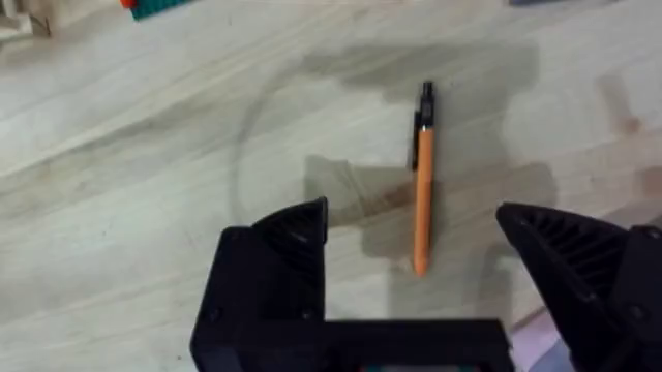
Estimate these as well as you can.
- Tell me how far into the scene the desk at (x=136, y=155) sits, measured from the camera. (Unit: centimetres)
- About 33.1 centimetres
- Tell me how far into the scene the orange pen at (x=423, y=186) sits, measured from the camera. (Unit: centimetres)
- About 28.8 centimetres
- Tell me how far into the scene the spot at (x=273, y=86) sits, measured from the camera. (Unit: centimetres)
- About 30.3 centimetres
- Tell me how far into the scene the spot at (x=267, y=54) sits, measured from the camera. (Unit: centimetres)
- About 30.0 centimetres
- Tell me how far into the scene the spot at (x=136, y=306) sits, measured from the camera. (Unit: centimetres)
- About 35.4 centimetres
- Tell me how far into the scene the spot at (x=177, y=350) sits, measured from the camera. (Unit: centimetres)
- About 35.5 centimetres
